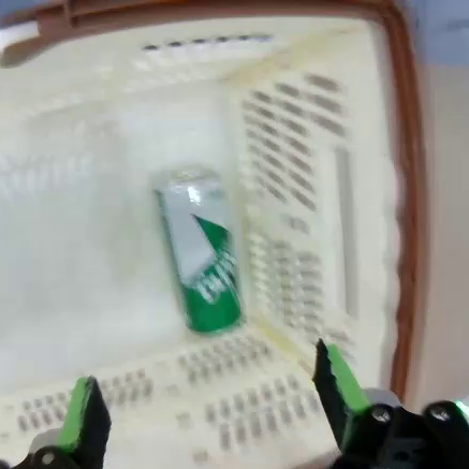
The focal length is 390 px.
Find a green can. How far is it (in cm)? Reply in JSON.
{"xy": [191, 195], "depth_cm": 30.9}
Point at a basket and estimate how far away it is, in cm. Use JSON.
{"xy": [8, 262], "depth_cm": 30.4}
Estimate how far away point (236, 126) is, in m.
0.312
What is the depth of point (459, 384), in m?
0.541
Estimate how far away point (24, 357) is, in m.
0.330
